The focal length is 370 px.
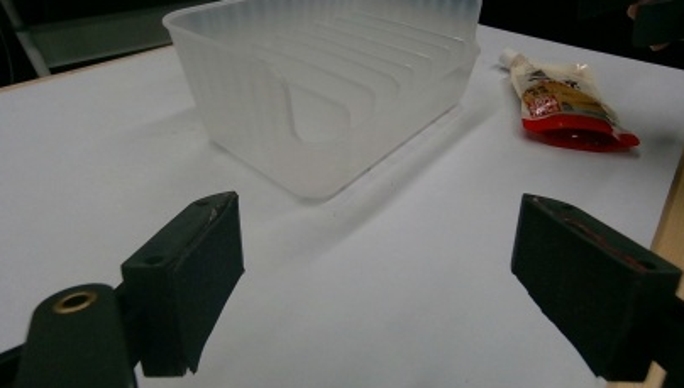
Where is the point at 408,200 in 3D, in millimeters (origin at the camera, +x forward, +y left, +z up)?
(252, -46, -5)

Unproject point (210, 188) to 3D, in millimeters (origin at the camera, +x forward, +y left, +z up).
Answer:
(254, 91, 4)

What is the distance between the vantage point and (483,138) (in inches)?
12.40

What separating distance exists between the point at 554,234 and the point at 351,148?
15.8cm

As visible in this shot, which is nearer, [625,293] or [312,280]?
[625,293]

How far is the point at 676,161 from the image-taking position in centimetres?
30.1

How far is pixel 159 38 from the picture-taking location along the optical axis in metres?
1.704

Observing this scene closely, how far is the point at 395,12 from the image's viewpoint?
14.40 inches

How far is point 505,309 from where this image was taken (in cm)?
19.2

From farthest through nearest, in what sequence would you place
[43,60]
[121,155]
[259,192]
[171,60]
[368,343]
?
[43,60] → [171,60] → [121,155] → [259,192] → [368,343]

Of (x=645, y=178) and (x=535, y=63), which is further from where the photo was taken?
(x=535, y=63)

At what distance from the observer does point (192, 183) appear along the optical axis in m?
0.257

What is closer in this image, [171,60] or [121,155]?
[121,155]

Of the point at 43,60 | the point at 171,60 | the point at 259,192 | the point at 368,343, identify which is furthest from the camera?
the point at 43,60

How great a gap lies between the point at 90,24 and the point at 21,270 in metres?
1.654

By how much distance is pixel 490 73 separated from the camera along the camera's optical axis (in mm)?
415

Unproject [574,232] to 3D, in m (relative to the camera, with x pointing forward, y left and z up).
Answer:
(0.077, -0.049, -0.008)

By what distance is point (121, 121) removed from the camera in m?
0.315

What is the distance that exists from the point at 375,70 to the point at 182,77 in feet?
0.711

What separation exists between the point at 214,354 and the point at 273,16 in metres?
0.257

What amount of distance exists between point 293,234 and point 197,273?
0.152m

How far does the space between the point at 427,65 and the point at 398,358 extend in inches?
8.14

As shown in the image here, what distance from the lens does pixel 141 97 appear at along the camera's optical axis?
348 mm
